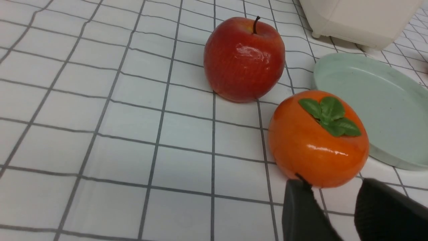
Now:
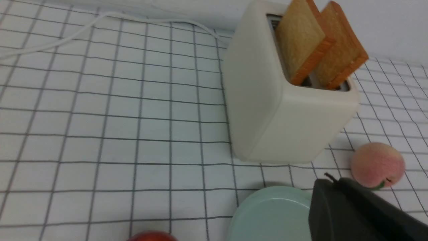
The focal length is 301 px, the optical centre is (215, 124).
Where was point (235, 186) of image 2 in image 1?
[313, 55]
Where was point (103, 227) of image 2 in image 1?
[186, 46]
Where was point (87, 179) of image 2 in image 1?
[169, 15]
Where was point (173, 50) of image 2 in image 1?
out of view
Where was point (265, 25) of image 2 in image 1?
out of view
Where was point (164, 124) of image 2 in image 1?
[238, 2]
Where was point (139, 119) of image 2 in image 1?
out of view
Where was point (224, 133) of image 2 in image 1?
[297, 20]
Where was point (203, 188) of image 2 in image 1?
hidden
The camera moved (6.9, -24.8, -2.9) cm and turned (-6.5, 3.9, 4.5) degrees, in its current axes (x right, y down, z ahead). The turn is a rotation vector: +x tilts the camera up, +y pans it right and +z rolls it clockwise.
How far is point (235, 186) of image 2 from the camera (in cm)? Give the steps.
Same point in image 1: (313, 55)
Lens distortion: small
With the camera's turn undone = (313, 55) rotated by (6.5, -3.9, -4.5) degrees = (287, 13)
Shift in y = 13 - 186 = -173 px
Pixels from centre = 13 - 124 = -111 px
Depth = (focal length * move down - pixels from centre * move ahead) / shift = (301 * (-24.8) - (-111) * (-2.9)) / (-173) = (-7464.8 - 321.9) / (-173) = -7786.7 / (-173) = 45.0 cm
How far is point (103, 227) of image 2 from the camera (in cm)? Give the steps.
Same point in image 1: (186, 46)
Lens distortion: small
With the camera's turn undone = (186, 46) rotated by (6.5, -3.9, -4.5) degrees = (156, 11)
Shift in y = 11 - 227 = -216 px
Pixels from centre = 11 - 124 = -113 px
Depth = (focal length * move down - pixels from centre * move ahead) / shift = (301 * (-24.8) - (-113) * (-2.9)) / (-216) = (-7464.8 - 327.7) / (-216) = -7792.5 / (-216) = 36.1 cm
